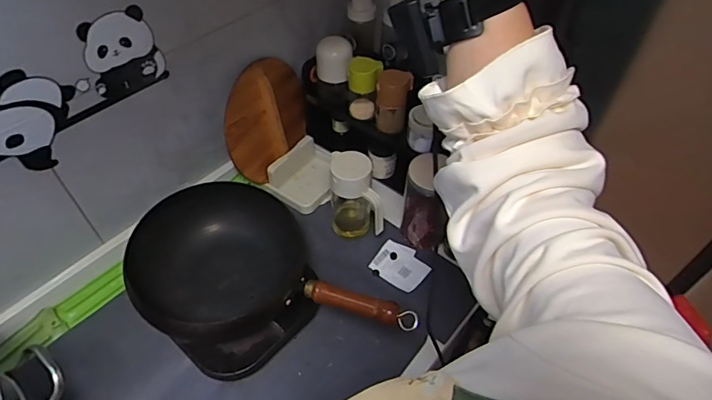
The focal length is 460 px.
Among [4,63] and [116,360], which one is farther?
[116,360]

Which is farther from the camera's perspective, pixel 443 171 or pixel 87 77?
pixel 87 77

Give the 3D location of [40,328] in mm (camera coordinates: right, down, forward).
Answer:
(-570, 233, 830)

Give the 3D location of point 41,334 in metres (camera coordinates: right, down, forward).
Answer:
(-0.568, 0.243, 0.830)

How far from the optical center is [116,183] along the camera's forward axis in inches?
33.59

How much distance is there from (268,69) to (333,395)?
63.3cm

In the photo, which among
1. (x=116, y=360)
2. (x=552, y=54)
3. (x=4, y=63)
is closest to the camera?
(x=552, y=54)

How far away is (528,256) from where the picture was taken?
33.6 cm

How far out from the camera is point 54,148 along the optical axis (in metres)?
0.77

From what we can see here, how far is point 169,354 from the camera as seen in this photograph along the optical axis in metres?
0.78

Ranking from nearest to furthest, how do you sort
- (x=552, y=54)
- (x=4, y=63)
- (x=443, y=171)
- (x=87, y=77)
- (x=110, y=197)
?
1. (x=552, y=54)
2. (x=443, y=171)
3. (x=4, y=63)
4. (x=87, y=77)
5. (x=110, y=197)

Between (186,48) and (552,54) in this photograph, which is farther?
(186,48)

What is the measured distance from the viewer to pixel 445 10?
0.39 m

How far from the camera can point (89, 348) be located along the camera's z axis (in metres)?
0.78

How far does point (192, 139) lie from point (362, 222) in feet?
1.27

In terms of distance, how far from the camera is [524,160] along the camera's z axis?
382 millimetres

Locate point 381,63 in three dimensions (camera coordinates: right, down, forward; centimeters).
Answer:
(5.1, -27.8, 93.2)

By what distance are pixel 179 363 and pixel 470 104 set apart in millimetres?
664

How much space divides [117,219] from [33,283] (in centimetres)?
17.5

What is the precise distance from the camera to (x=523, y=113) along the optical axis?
0.38 metres

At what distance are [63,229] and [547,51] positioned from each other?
0.85m

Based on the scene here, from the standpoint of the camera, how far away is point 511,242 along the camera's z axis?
35.9cm

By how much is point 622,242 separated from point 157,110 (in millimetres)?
772
